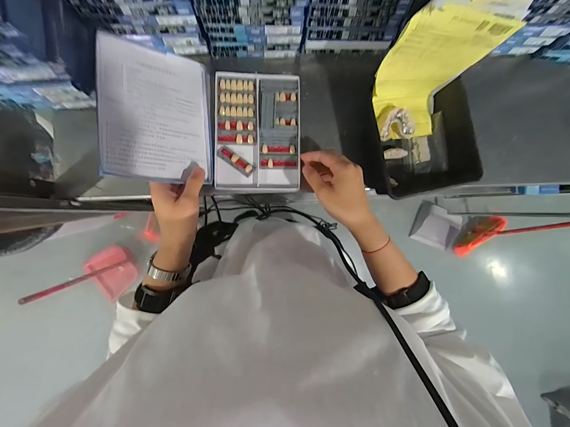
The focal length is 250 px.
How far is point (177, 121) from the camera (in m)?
0.32
